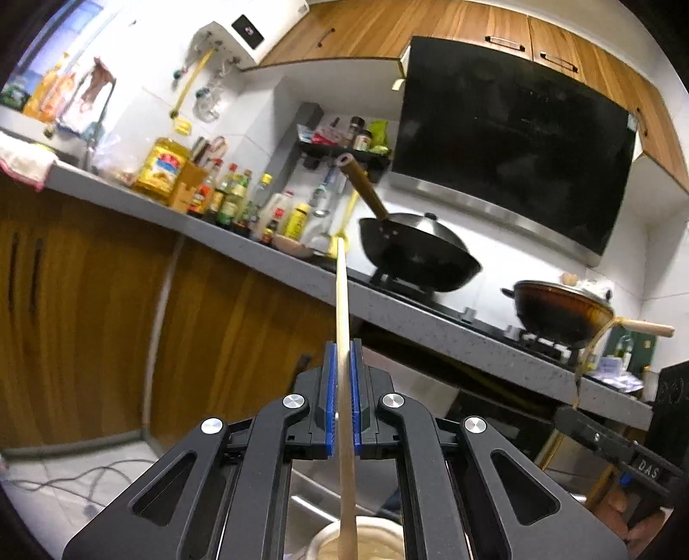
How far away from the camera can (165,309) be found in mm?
570

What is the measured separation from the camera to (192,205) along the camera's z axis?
821mm

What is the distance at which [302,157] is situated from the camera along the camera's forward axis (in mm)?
1148

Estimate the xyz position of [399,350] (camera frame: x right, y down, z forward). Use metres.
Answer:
(0.093, 0.112, 0.440)

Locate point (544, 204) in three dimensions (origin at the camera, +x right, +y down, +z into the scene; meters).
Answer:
(0.681, -0.274, 0.684)

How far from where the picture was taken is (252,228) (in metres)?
0.926

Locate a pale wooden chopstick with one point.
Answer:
(342, 293)

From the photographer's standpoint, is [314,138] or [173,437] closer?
[173,437]

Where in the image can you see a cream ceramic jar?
[366, 542]

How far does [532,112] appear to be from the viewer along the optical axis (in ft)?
1.856

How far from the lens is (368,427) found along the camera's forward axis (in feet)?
0.235

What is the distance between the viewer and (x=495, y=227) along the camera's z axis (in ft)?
2.787

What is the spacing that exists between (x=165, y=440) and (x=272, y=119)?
1.304 metres

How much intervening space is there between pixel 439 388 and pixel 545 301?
1.174 ft

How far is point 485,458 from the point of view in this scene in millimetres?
50

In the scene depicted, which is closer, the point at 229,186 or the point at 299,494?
the point at 299,494

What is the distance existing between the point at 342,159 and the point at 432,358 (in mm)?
370

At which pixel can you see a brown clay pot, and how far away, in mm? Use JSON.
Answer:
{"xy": [560, 306], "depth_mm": 440}

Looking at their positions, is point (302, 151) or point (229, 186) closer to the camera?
point (229, 186)

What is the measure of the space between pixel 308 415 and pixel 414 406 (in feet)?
0.111
